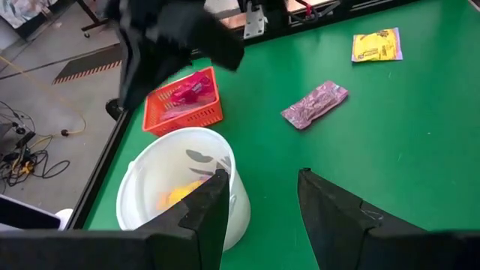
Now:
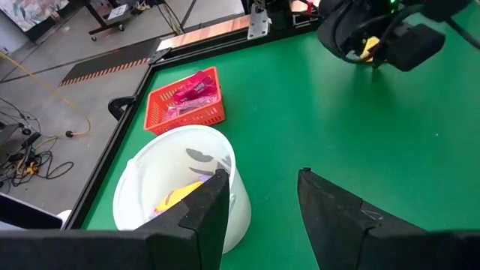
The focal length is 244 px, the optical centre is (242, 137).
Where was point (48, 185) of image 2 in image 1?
[44, 184]
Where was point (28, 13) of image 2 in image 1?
[18, 9]
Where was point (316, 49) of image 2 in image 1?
[312, 48]
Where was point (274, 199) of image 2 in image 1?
[273, 198]
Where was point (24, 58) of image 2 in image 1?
[15, 55]
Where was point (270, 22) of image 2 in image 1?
[266, 20]
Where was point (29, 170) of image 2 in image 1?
[25, 170]
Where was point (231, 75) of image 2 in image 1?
[228, 74]
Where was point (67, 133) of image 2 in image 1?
[63, 131]
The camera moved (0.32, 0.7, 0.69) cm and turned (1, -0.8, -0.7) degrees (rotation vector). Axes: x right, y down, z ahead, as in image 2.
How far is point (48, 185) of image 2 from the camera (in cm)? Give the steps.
In image 1: (44, 184)
Lens distortion: small
Without the rotation = (44, 184) rotated by (-1, 0.8, 0.7) degrees = (48, 185)
Parallax in x = 48 − 48 = 0 px, too small to triangulate
Estimated depth ≈ 199.8 cm
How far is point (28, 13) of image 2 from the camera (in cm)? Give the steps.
In image 1: (18, 9)
Lens distortion: small
Without the rotation = (18, 9) rotated by (-1, 0.8, 0.7) degrees = (28, 13)
Parallax in x = 28 − 28 = 0 px, too small to triangulate
Estimated depth ≈ 477.2 cm
